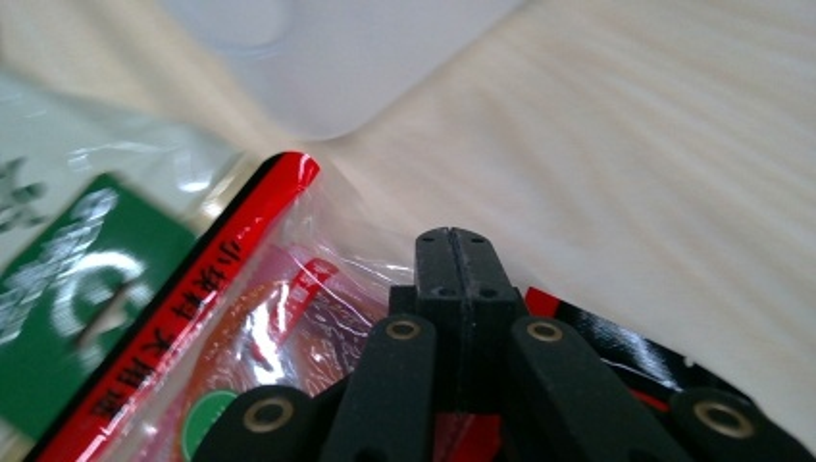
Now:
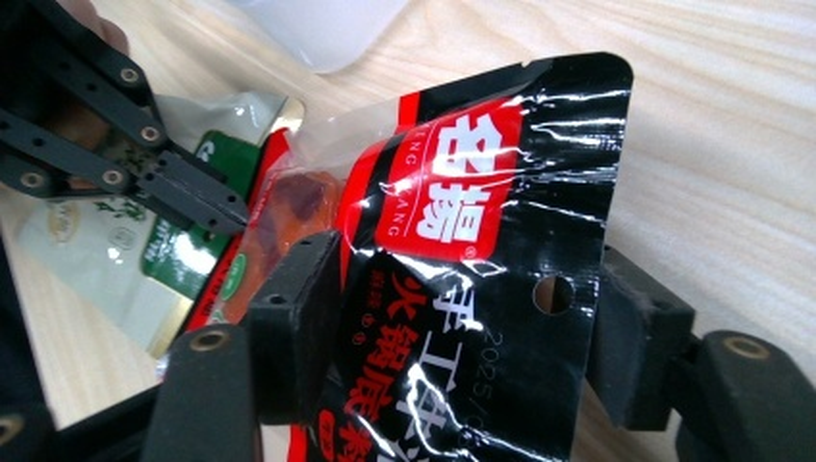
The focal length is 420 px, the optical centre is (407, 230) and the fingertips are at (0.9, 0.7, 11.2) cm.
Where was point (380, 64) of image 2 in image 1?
[379, 145]
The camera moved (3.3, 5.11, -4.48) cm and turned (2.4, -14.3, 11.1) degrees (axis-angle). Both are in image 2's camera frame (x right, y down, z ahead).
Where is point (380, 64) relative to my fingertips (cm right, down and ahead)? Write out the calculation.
In image 1: (379, 145)
Lens distortion: small
With the camera's turn undone = (379, 145) rotated by (-2.4, 14.3, -11.1) degrees = (470, 159)
Shift in y = 159 − 64 = 95 px
Pixels from centre = 159 − 230 = -71 px
Depth = (focal length × move down − pixels from centre × move ahead) ÷ shift = (420 × 5.11 − (-71) × (-4.48)) ÷ 95 = (2146.2 − 318.08) ÷ 95 = 1828.12 ÷ 95 = 19.2 cm
Right of the camera = (x − centre x) × depth ÷ focal length = (380 − 407) × 19.2 ÷ 420 = -1.2 cm
Down from the camera = (y − centre y) × depth ÷ focal length = (64 − 230) × 19.2 ÷ 420 = -7.6 cm
Offset = (right, down, depth) − fingertips = (-1.2, -7.6, 19.2) − (0.9, 0.7, 11.2) = (-2.1, -8.3, 8.0) cm
If I closed now, would that point be between the fingertips? no
